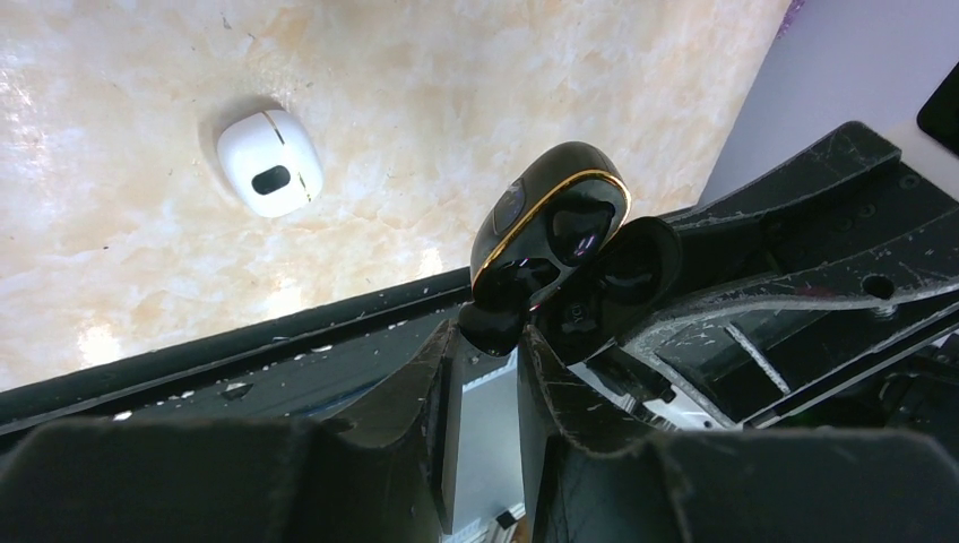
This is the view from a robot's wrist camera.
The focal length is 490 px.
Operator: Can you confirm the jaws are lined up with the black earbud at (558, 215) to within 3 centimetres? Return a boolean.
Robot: false
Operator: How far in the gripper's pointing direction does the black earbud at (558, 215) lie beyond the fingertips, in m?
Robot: 0.012 metres
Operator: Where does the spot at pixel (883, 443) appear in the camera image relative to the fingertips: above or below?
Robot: below
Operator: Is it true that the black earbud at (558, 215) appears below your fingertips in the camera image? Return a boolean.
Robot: false
